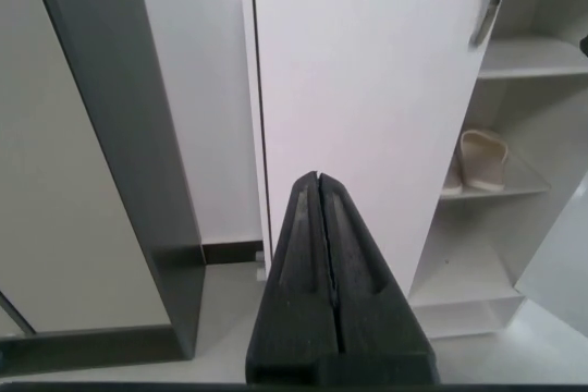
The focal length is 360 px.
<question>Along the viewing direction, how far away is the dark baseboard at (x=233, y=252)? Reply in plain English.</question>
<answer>The dark baseboard at (x=233, y=252) lies at roughly 687mm from the camera.</answer>
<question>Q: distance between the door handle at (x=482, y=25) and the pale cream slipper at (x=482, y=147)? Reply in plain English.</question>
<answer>A straight line from the door handle at (x=482, y=25) to the pale cream slipper at (x=482, y=147) would be 272mm long.</answer>
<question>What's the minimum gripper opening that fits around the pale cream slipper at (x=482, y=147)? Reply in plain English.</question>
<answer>To grasp the pale cream slipper at (x=482, y=147), the gripper must open about 60mm.</answer>
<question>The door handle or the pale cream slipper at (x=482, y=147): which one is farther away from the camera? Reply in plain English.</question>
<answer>Of the door handle and the pale cream slipper at (x=482, y=147), the one farther from the camera is the pale cream slipper.</answer>
